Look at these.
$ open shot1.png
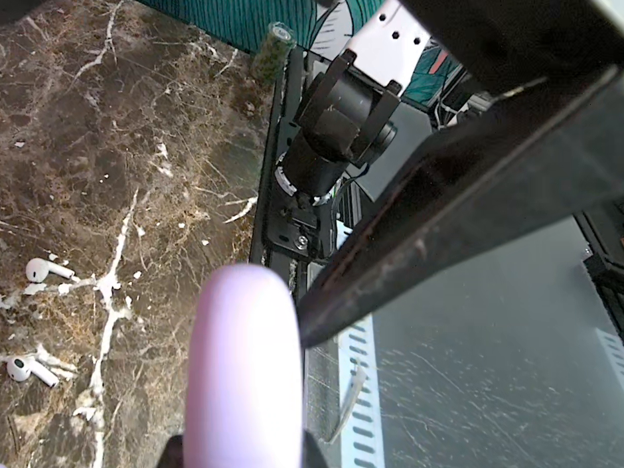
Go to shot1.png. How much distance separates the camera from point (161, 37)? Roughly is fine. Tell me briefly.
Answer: Looking through the camera, point (161, 37) is about 555 mm away.
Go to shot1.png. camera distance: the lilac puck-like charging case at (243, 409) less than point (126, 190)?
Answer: Yes.
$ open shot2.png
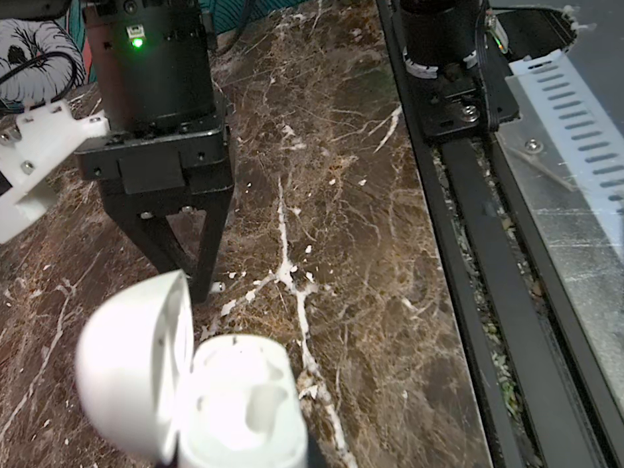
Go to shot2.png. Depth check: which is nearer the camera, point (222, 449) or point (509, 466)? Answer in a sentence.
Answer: Looking at point (222, 449) and point (509, 466), what sits nearer the lens is point (222, 449).
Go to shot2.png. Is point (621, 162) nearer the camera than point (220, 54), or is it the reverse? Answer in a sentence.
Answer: Between point (621, 162) and point (220, 54), the lens is nearest to point (621, 162).
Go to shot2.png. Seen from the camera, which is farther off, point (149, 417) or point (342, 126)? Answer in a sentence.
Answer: When point (149, 417) and point (342, 126) are compared by camera distance, the farther is point (342, 126).
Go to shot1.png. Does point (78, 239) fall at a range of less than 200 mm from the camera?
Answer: No.
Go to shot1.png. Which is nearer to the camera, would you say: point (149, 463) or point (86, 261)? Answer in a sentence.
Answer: Point (149, 463) and point (86, 261) differ in depth, and the closer of them is point (149, 463).
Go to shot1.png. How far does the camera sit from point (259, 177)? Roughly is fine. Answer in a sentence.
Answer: As far as I can tell, point (259, 177) is 495 mm from the camera.
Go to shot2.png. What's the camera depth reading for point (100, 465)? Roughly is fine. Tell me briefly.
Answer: Point (100, 465) lies at roughly 303 mm from the camera.
